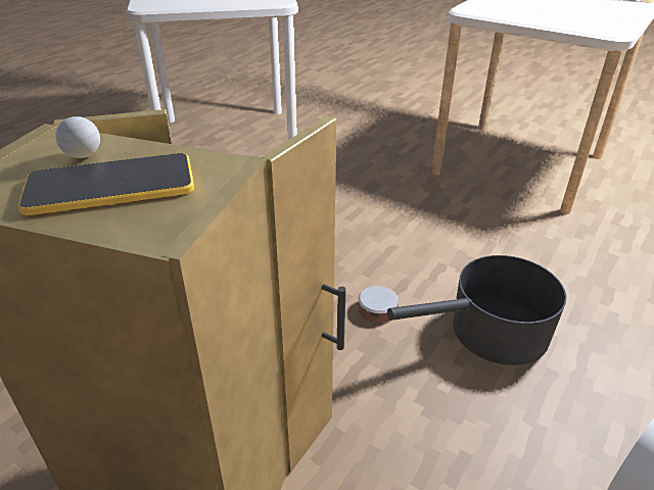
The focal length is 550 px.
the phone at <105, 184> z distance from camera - 0.5 m
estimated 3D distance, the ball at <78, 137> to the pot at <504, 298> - 0.9 m
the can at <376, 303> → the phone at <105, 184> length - 0.7 m
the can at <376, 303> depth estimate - 1.1 m
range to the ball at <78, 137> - 0.5 m
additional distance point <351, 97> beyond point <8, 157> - 1.6 m
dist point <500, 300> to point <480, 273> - 0.1 m
